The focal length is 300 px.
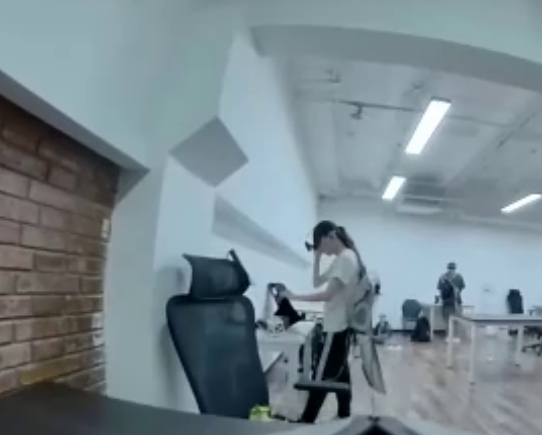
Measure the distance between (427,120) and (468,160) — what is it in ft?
5.112

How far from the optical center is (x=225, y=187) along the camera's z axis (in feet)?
5.595

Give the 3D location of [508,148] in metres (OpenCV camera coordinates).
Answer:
(2.979, -1.042, 3.179)

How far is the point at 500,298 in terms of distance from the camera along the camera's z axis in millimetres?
3742

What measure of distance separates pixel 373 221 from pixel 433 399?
2.932m

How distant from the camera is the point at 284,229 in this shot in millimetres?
3050

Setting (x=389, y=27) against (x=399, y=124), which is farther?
(x=399, y=124)

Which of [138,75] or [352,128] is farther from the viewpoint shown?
[352,128]

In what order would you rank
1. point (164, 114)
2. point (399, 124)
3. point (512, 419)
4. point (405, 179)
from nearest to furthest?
point (164, 114), point (512, 419), point (399, 124), point (405, 179)

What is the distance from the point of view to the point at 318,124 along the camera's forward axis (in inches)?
154.94

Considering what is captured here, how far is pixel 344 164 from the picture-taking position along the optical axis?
4967mm

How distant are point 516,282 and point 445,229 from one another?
1508 mm

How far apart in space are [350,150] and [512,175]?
251.4 cm

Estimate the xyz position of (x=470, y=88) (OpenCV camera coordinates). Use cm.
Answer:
(191.0, -142.5, 261.0)

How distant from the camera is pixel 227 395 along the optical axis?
997mm

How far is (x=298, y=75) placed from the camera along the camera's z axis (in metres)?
3.073

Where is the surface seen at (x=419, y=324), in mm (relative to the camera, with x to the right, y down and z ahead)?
(2246, 1656, 4116)

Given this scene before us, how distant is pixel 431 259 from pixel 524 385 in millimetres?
2387

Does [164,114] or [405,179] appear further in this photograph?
[405,179]

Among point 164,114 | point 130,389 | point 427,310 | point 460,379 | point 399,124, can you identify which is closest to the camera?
point 130,389

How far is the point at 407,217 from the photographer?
446.0 cm

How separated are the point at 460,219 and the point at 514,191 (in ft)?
3.580

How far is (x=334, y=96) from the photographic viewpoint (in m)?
3.307
